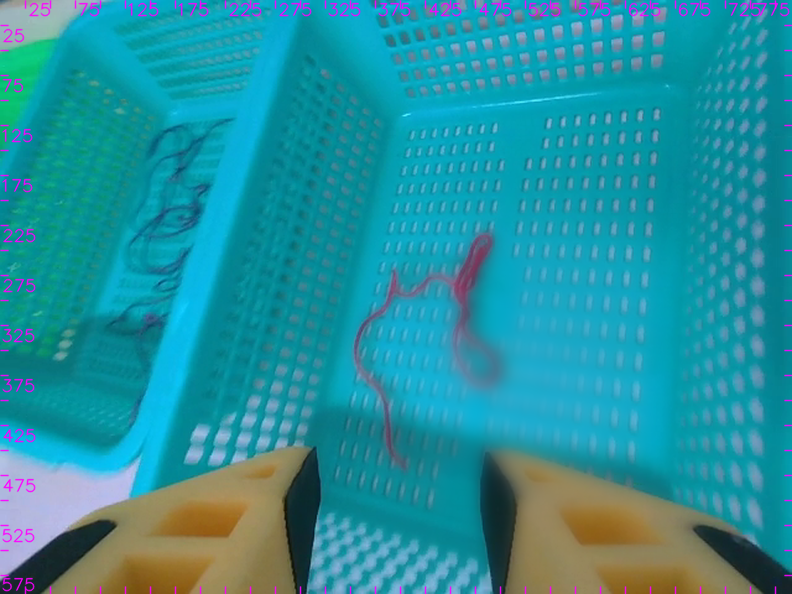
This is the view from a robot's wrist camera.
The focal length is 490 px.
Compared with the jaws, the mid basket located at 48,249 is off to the left.
